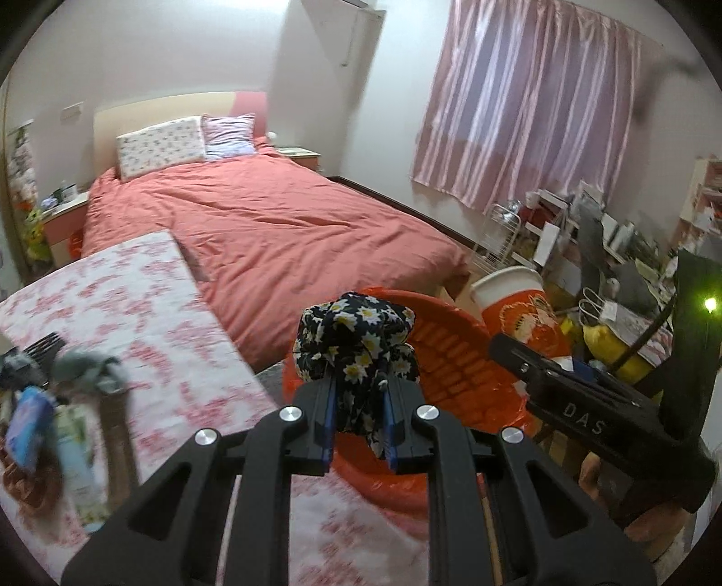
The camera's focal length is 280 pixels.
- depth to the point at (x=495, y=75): 152 cm.
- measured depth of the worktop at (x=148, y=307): 25 cm.
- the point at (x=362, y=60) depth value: 226 cm.
